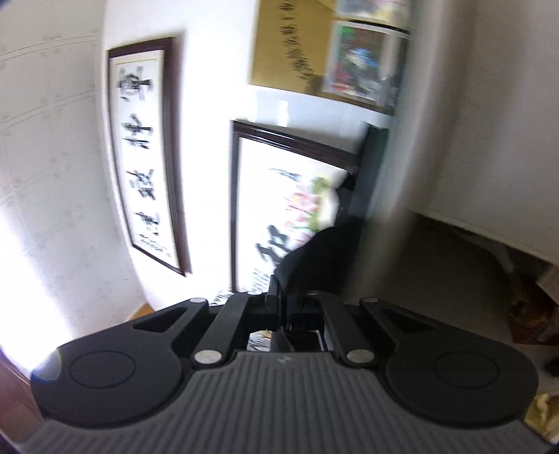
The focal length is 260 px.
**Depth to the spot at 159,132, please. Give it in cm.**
About 99.2 cm from the camera.

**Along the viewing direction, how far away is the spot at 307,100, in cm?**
That's 75.0 cm.

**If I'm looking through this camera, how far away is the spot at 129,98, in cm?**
97.7 cm from the camera.

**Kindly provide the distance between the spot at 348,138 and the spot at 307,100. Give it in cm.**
I get 17.3 cm.

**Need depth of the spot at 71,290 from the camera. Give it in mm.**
I'd estimate 1208 mm.

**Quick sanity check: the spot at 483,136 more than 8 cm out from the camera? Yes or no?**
yes

